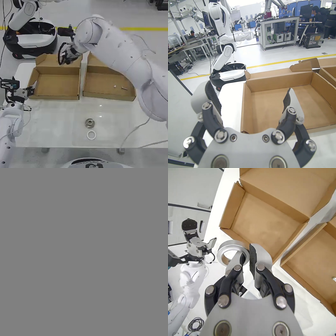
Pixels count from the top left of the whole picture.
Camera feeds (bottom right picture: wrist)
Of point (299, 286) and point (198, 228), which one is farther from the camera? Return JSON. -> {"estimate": "point (198, 228)"}
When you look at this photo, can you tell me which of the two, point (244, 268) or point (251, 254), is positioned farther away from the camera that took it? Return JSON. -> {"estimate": "point (244, 268)"}
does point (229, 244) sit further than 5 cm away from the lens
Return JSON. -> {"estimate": true}
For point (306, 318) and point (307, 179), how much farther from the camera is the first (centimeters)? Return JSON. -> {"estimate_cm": 7.9}
